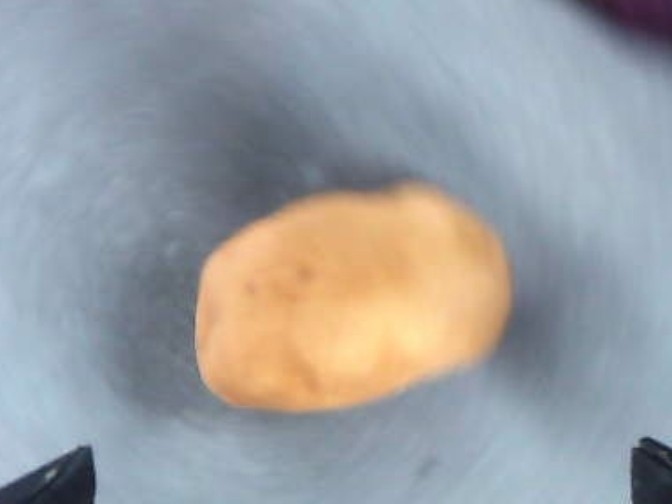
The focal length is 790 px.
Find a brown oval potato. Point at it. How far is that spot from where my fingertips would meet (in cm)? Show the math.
Where the fingertips would meet: at (365, 469), depth ≈ 13.3 cm
Brown oval potato: at (350, 297), depth ≈ 21.3 cm
Forward = object depth - fingertip depth = 21.3 - 13.3 = 8.0 cm
Right of the fingertips ≈ -0.4 cm
Down from the fingertips ≈ -3.0 cm
Straight-line distance = √(forward² + right² + down²) = √(8.0² + (-0.4)² + (-3.0)²) = 8.6 cm
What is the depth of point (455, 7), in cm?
28.4
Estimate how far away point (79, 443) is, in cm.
27.6
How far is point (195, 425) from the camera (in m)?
0.270
